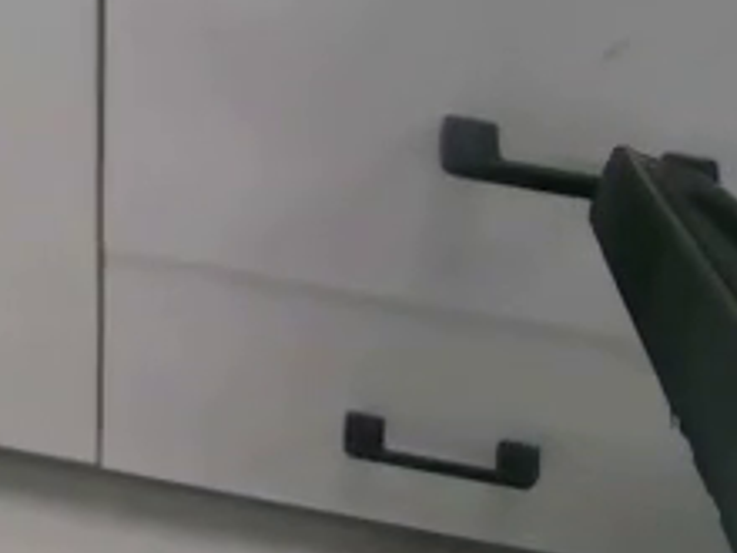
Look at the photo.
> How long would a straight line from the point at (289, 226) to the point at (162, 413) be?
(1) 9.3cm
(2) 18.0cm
2
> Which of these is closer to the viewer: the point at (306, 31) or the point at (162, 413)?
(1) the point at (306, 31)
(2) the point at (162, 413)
1
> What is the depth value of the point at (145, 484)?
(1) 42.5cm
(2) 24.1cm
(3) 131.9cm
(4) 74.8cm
4
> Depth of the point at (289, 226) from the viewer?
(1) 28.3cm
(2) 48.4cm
2
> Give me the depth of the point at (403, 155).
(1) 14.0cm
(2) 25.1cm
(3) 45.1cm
3
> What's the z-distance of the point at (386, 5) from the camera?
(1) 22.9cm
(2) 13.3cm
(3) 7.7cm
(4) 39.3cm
4
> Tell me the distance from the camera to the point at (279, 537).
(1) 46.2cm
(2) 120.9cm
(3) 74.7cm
3
